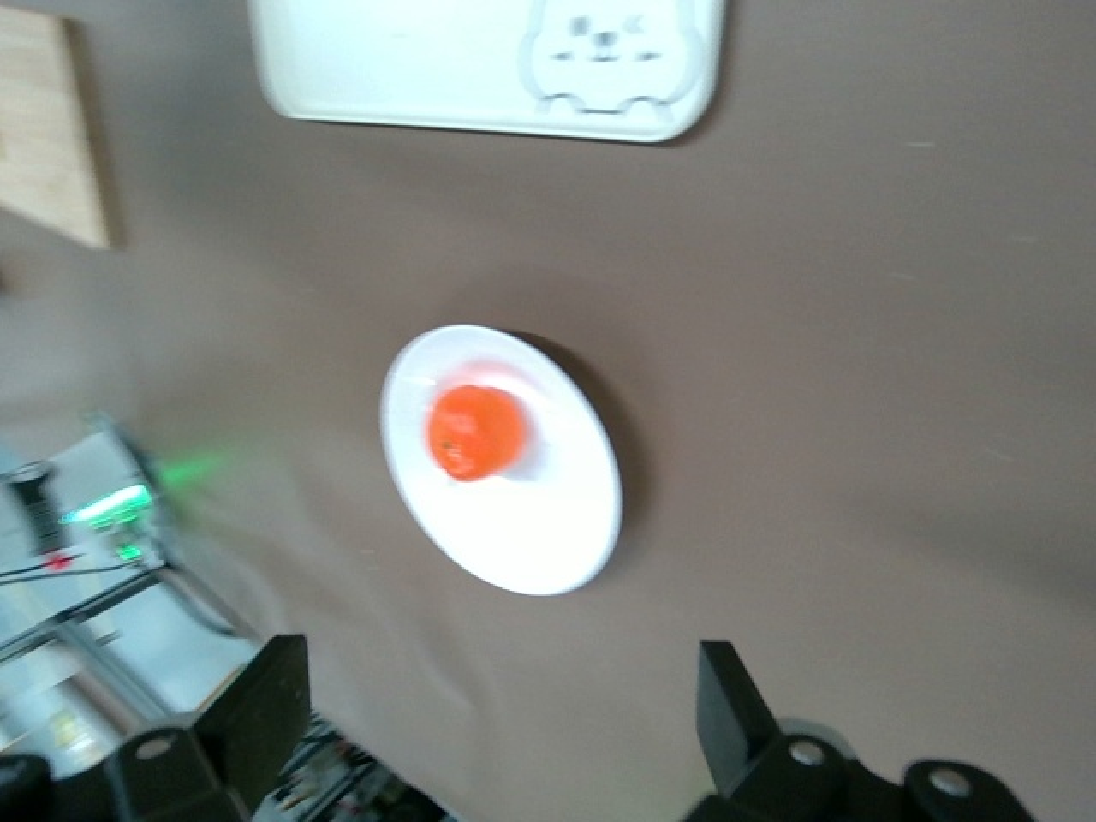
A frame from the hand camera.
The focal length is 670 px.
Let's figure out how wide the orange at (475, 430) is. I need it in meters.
0.079 meters
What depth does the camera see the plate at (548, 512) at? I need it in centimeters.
52.9 centimeters
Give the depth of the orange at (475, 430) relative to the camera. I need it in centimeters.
47.7 centimeters
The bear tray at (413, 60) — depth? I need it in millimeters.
459 millimeters
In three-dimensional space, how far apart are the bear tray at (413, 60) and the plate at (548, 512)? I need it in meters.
0.346 meters
